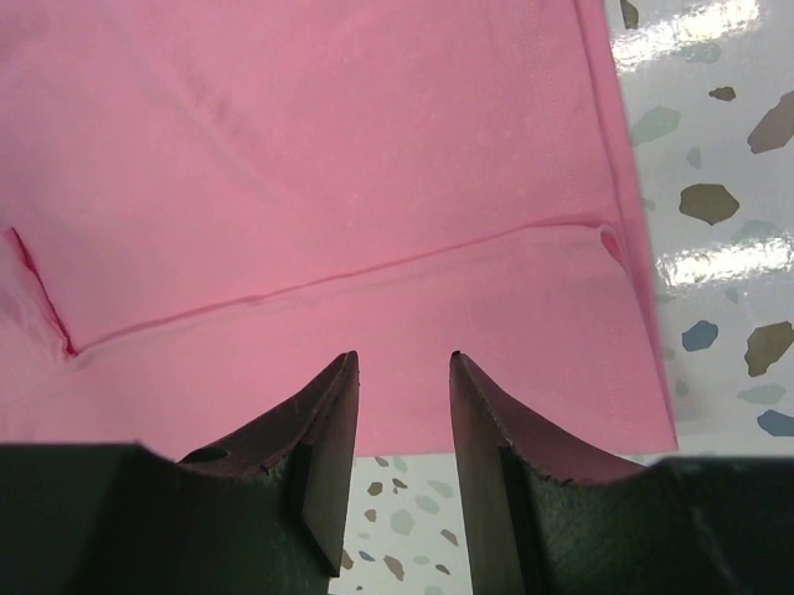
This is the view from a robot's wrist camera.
<question>How far does the TCP still need to travel forward to reach the level of the pink cloth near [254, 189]?</question>
<answer>14.4cm along the approach axis.</answer>
<question>In which direction and by how much should the end effector translate sideways to align with the pink cloth?</question>
<answer>For the pink cloth: 8.4cm to the left.</answer>
